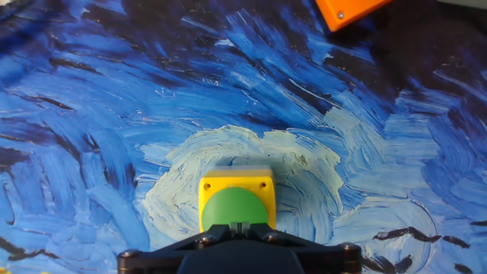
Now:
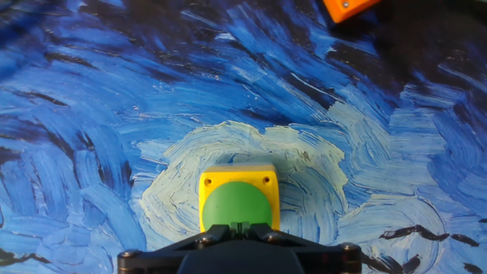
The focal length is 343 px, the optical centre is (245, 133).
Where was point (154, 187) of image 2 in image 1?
[156, 188]
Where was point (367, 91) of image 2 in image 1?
[363, 97]
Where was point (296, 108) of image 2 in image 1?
[293, 113]
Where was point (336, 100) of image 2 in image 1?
[333, 106]
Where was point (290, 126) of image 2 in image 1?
[287, 131]
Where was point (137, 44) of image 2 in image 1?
[139, 50]
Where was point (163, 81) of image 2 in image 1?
[165, 87]
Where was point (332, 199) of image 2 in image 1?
[327, 201]
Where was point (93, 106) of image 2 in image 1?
[98, 110]
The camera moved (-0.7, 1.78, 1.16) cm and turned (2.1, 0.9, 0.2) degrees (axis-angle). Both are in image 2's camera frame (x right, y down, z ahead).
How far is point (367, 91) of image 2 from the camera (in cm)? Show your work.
Match in image 1: (363, 97)
Lens distortion: small
Without the rotation = (363, 97) rotated by (-2.1, -0.9, -0.2) degrees = (357, 109)
Parallax in y = 109 - 91 = 18 px
Pixels from centre = 109 - 133 = -24 px
Depth = (focal length × move down - pixels from centre × move ahead) / parallax = (343 × 1.78 - (-24) × 1.16) / 18 = (610.54 - (-27.84)) / 18 = 638.38 / 18 = 35.5 cm
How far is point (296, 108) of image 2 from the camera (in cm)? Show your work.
Match in image 1: (293, 113)
Lens distortion: small
Without the rotation = (293, 113) rotated by (-2.1, -0.9, -0.2) degrees = (287, 125)
Parallax in y = 125 - 108 = 17 px
Pixels from centre = 125 - 133 = -8 px
Depth = (focal length × move down - pixels from centre × move ahead) / parallax = (343 × 1.78 - (-8) × 1.16) / 17 = (610.54 - (-9.28)) / 17 = 619.82 / 17 = 36.5 cm
